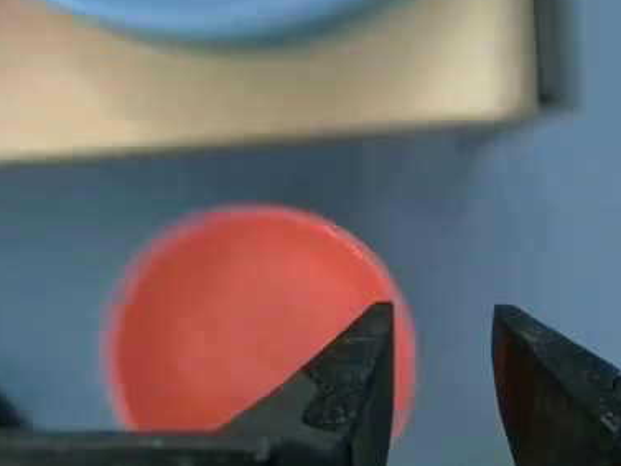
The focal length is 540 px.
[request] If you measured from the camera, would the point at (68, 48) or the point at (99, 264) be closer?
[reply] the point at (68, 48)
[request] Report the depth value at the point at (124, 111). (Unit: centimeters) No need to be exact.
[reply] 22 centimetres
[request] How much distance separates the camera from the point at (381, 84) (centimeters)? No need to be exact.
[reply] 19 centimetres
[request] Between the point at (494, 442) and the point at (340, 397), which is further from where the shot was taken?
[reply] the point at (494, 442)
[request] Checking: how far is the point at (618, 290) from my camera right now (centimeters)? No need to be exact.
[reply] 32 centimetres
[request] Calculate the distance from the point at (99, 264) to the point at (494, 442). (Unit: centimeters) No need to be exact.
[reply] 29 centimetres
